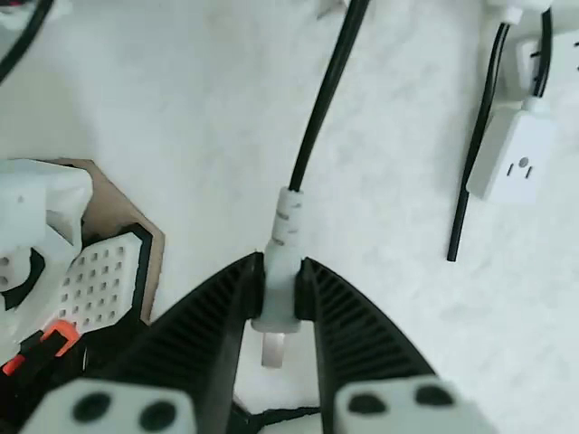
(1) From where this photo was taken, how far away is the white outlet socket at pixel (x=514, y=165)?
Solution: roughly 21.7 cm
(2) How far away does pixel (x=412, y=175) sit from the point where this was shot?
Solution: roughly 24.5 cm
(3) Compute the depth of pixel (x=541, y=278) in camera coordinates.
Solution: roughly 25.1 cm
